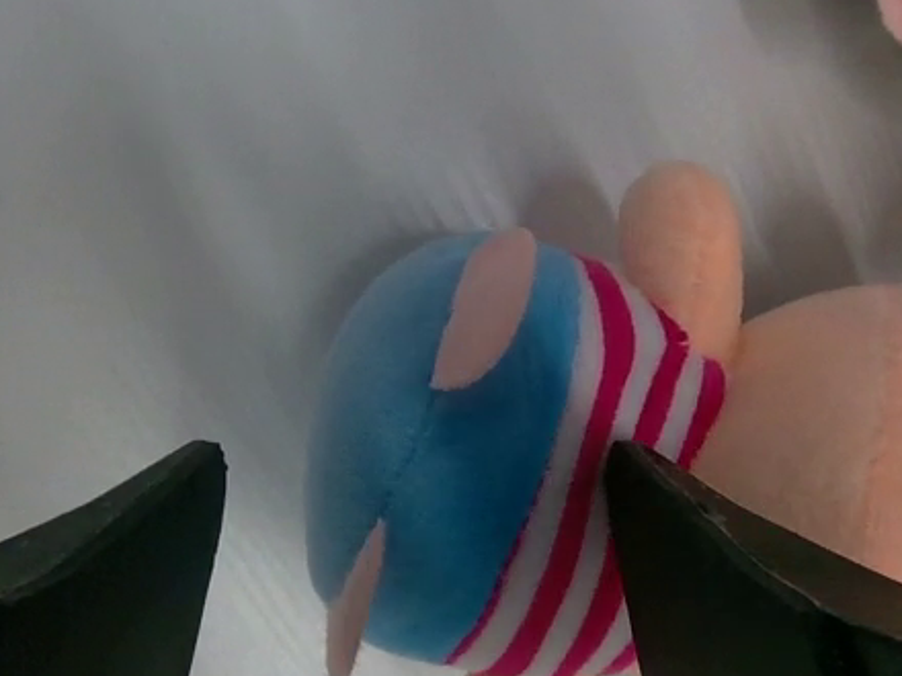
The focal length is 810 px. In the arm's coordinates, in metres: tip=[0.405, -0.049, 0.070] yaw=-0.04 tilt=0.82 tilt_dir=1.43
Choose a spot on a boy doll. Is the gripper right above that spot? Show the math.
Boy doll: at (568, 445)
Spot straight below the gripper: (414, 457)
Offset right in the picture ~ 0.025 m
Offset up in the picture ~ 0.005 m
Picture right, in the arm's axes = (cos(yaw), sin(yaw)) = (cos(-0.04), sin(-0.04)) = (0.999, -0.040)
Picture up, in the arm's axes = (-sin(yaw), cos(yaw)) = (0.040, 0.999)
Move = offset right * picture right + offset up * picture up = 0.025 * (0.999, -0.040) + 0.005 * (0.040, 0.999) = (0.025, 0.004) m
Goal = tip + move = (0.405, -0.049) + (0.025, 0.004) = (0.430, -0.045) m
Length of the move = sqrt(0.025**2 + 0.004**2) = 0.025 m
Lined up (within 0.02 m)? 0.025 >= 0.02, so no
